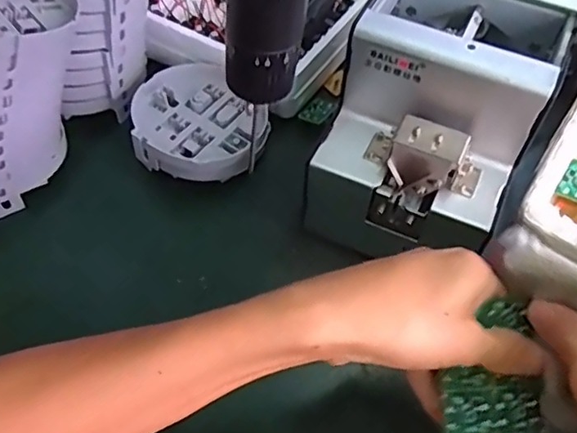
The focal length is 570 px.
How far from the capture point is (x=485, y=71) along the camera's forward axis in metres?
0.334

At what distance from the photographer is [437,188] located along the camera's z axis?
0.356 meters

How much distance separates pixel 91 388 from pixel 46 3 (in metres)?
0.263

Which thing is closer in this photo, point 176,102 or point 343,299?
point 343,299

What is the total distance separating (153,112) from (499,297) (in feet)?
0.969

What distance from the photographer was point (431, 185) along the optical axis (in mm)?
355

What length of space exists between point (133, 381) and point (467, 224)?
220 mm

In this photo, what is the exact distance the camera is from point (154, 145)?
1.410ft

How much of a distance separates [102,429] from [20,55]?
0.217 m

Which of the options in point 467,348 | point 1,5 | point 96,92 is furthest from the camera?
point 96,92

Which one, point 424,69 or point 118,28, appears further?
point 118,28

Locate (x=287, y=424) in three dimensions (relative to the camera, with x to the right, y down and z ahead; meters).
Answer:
(-0.001, 0.138, 0.367)

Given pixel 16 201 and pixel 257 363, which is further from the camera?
pixel 16 201

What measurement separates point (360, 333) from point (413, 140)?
0.507 feet

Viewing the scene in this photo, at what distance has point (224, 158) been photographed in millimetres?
424

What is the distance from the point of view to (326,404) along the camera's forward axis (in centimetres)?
36.8

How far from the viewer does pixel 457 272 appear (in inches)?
10.68

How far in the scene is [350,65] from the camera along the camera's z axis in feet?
1.225

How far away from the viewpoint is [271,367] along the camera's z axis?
9.83 inches

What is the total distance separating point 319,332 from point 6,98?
0.242 metres

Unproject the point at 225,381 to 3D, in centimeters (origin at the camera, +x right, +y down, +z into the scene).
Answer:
(-2.8, 7.4, 24.7)

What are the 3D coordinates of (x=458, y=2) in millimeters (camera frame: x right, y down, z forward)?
(117, -147, 400)

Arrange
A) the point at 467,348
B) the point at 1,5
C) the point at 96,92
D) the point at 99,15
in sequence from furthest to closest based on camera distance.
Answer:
1. the point at 96,92
2. the point at 99,15
3. the point at 1,5
4. the point at 467,348
